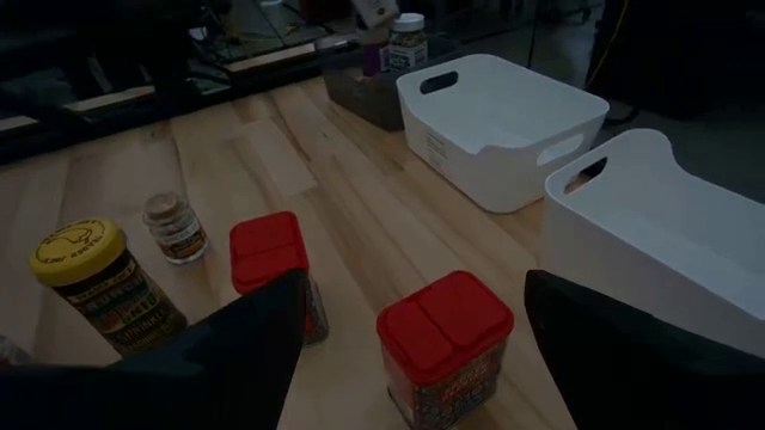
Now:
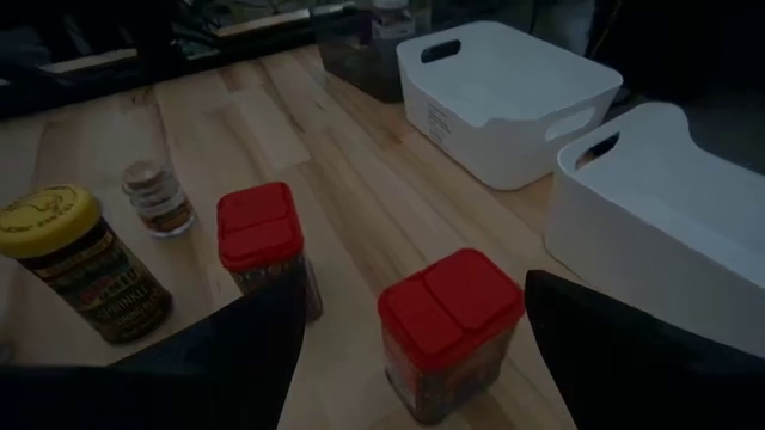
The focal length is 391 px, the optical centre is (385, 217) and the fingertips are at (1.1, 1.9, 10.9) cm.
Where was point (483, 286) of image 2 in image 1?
[474, 306]
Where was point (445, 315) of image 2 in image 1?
[438, 333]
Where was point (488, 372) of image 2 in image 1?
[483, 386]
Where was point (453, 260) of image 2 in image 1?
[446, 282]
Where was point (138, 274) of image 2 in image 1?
[156, 298]
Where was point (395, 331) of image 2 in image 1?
[391, 348]
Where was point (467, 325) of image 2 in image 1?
[459, 342]
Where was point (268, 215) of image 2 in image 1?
[276, 242]
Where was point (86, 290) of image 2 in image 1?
[111, 315]
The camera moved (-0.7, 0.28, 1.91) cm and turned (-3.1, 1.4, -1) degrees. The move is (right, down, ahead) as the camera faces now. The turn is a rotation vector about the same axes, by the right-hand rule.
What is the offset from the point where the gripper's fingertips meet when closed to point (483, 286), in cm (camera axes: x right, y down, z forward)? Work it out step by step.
In image 1: (474, 306)
Lens distortion: small
Without the rotation = (474, 306) rotated by (3.1, -1.4, 1) degrees = (462, 285)
Parallax in x = 462 - 483 = -21 px
Pixels from centre = 462 - 385 = 77 px
Depth = (focal length * move right - pixels from centre * move ahead) / parallax = (391 * (-0.7) - 77 * 1.91) / (-21) = (-273.7 - 147.07) / (-21) = -420.77 / (-21) = 20.0 cm
Right of the camera = (x - centre x) * depth / focal length = (483 - 385) * 20.0 / 391 = 5.0 cm
Down from the camera = (y - centre y) * depth / focal length = (286 - 217) * 20.0 / 391 = 3.5 cm
From the fingertips = (right, down, depth) - fingertips = (5.0, 3.5, 20.0) - (1.1, 1.9, 10.9) = (3.9, 1.6, 9.1) cm
Between the fingers? no
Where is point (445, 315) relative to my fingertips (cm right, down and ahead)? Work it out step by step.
In image 1: (438, 333)
Lens distortion: small
Without the rotation = (438, 333) rotated by (3.1, -1.4, 1) degrees = (426, 311)
Parallax in x = 426 - 445 = -19 px
Pixels from centre = 426 - 385 = 41 px
Depth = (focal length * move right - pixels from centre * move ahead) / parallax = (391 * (-0.7) - 41 * 1.91) / (-19) = (-273.7 - 78.31) / (-19) = -352.01 / (-19) = 18.5 cm
Right of the camera = (x - centre x) * depth / focal length = (445 - 385) * 18.5 / 391 = 2.8 cm
Down from the camera = (y - centre y) * depth / focal length = (315 - 217) * 18.5 / 391 = 4.6 cm
From the fingertips = (right, down, depth) - fingertips = (2.8, 4.6, 18.5) - (1.1, 1.9, 10.9) = (1.7, 2.7, 7.6) cm
Between the fingers? no
